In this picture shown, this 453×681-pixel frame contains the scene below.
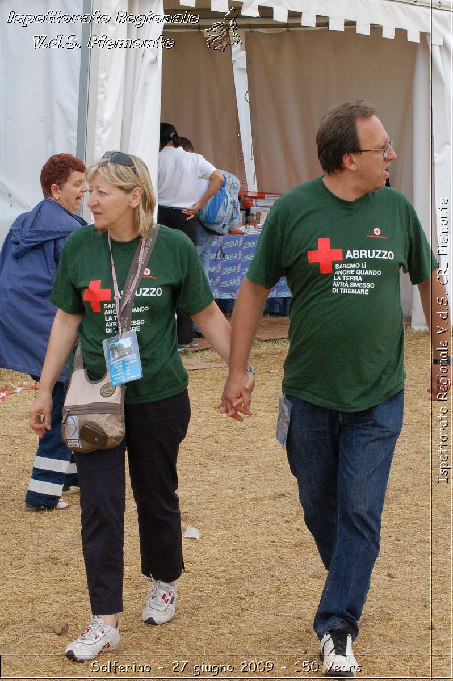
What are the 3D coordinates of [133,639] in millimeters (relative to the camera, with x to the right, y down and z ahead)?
(-360, 1160, 3244)

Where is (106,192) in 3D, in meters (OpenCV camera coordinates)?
(-0.44, -0.54, 3.07)

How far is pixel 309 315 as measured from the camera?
117 inches

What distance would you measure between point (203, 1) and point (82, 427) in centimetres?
914

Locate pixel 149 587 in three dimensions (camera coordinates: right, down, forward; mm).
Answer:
(-344, 1106, 3740)

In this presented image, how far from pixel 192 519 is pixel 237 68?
28.9 feet

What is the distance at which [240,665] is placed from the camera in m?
3.06

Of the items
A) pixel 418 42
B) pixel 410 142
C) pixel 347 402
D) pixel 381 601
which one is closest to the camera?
pixel 347 402

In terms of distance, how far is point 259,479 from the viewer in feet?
17.4

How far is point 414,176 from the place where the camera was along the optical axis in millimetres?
9812

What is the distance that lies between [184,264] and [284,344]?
6359 millimetres

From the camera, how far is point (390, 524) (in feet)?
14.9

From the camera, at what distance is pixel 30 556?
410 cm

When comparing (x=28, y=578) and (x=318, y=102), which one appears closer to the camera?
(x=28, y=578)

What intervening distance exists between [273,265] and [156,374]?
59cm

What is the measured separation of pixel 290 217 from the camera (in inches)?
116

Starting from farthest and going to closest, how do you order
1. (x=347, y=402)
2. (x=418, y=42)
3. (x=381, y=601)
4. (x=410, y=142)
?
(x=410, y=142)
(x=418, y=42)
(x=381, y=601)
(x=347, y=402)

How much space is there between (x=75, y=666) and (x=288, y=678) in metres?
0.77

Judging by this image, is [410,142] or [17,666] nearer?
[17,666]

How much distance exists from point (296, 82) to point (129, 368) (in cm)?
984

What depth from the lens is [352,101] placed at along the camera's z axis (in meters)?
2.99

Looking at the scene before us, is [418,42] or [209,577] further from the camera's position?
[418,42]

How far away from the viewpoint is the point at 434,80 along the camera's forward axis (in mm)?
9367
